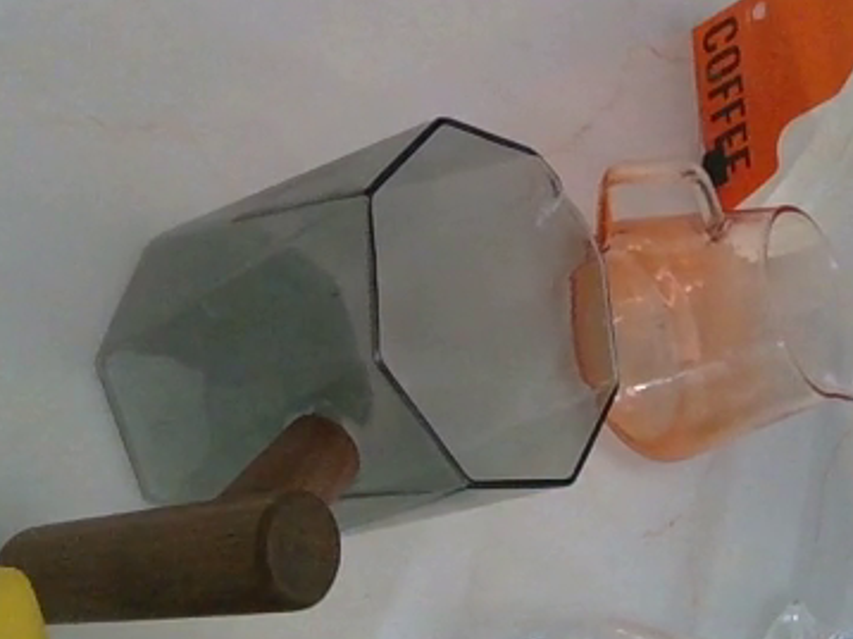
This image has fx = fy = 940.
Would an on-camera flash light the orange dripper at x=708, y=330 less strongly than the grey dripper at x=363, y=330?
Yes
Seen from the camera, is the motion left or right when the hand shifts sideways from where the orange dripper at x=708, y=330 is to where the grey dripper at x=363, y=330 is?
Left
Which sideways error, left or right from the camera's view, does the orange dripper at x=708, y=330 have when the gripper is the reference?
Right
